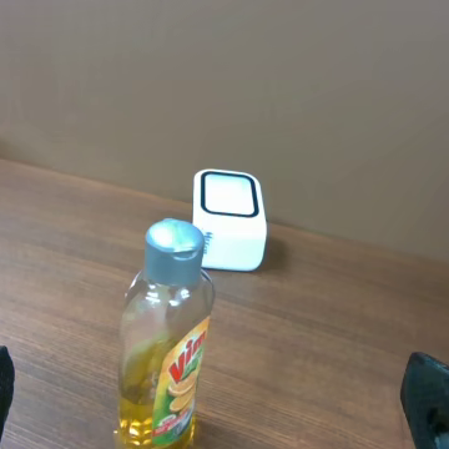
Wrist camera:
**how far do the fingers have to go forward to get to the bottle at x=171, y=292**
about 4.1 in

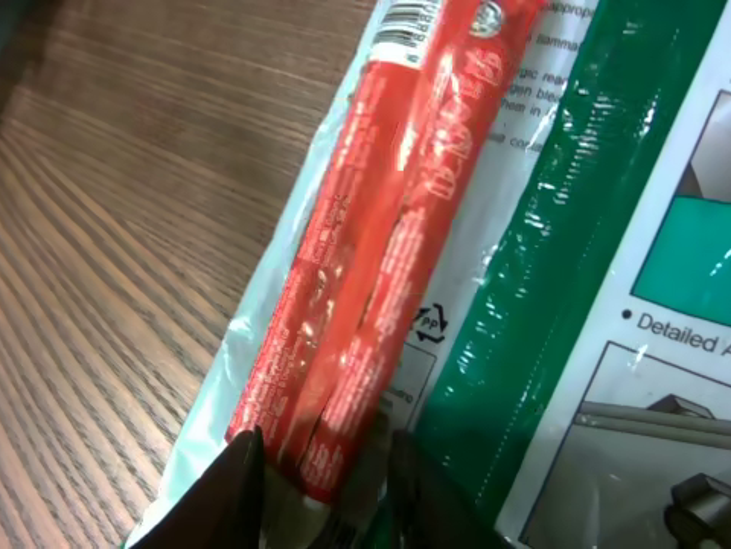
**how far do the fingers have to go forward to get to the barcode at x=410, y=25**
about 1.5 in

